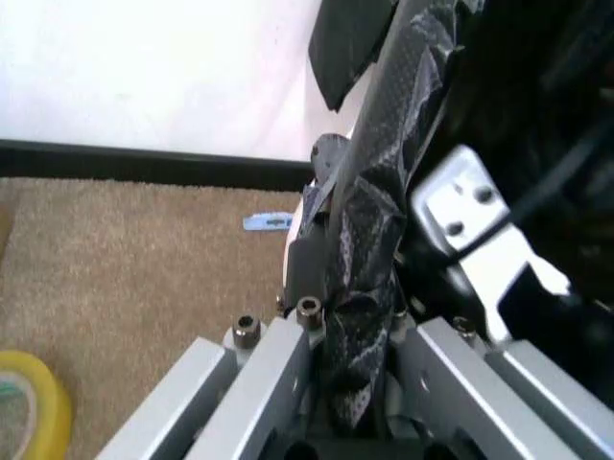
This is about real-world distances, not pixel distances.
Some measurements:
Euclidean distance the spot at (96, 267) to the spot at (91, 174): 4.8 inches
the spot at (96, 267) distance from lens: 17.1 inches
the spot at (103, 201) distance from lens: 18.8 inches
